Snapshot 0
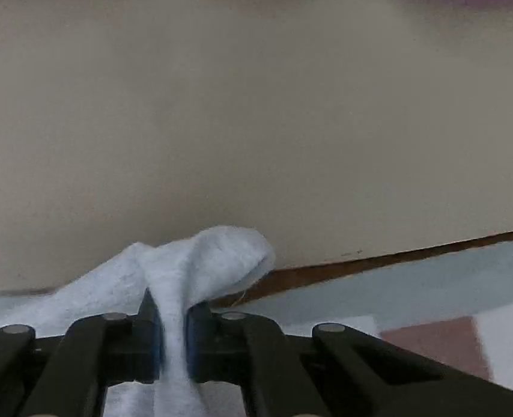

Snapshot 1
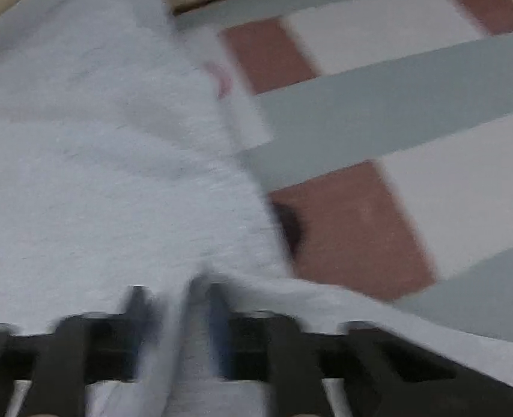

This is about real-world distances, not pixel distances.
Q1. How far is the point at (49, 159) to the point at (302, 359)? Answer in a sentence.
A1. It comes to 183 mm.

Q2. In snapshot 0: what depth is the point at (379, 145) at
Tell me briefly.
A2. 164 mm or so.

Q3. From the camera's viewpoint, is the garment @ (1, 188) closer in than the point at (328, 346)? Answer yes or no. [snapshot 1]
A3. no

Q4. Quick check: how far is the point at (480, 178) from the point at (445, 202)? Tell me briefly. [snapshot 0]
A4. Around 19 mm.

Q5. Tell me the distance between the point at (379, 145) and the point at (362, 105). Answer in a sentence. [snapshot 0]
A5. They're about 19 mm apart.

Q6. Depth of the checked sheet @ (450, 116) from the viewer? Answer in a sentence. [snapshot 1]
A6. It's 218 mm away.

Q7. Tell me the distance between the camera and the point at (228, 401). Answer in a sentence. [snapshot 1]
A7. It's about 139 mm away.

